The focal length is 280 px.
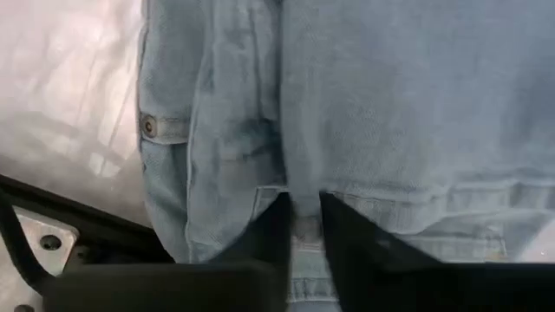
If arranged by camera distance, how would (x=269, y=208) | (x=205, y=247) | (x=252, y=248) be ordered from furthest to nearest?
(x=205, y=247), (x=269, y=208), (x=252, y=248)

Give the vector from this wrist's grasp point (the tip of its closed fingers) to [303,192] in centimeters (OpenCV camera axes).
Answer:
(-0.1, -0.5, 0.1)

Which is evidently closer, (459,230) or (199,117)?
(199,117)

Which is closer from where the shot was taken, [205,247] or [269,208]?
[269,208]

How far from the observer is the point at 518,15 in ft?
0.382

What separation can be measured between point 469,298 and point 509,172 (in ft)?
0.450

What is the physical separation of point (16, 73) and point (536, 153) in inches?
9.89

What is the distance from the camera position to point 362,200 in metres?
0.125

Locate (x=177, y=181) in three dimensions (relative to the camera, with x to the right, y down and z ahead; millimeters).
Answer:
(-45, 10, 123)

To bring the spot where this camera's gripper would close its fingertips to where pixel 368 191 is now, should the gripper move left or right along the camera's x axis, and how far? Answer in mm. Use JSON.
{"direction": "right", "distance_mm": 29}

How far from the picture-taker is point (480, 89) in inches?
4.88

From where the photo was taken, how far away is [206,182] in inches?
4.46

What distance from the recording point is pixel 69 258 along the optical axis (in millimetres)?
145

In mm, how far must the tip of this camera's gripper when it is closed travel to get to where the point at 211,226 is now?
42

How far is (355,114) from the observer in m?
0.114

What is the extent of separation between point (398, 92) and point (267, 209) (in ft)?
0.239

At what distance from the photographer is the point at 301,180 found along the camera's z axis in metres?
0.112

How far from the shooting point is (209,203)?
116mm

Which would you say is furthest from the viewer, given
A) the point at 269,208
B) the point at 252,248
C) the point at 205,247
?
the point at 205,247

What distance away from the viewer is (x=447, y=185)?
0.133m

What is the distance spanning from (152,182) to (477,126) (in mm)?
150

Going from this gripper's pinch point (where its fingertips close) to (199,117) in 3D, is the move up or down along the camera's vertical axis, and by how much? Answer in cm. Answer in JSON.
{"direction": "up", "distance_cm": 3.5}

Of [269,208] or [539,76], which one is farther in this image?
[539,76]

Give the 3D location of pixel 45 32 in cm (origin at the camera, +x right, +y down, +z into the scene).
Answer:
(-10.4, -5.6, 12.3)

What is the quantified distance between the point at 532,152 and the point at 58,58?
0.756 ft

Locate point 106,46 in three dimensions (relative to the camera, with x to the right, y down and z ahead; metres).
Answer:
(-0.080, -0.052, 0.128)
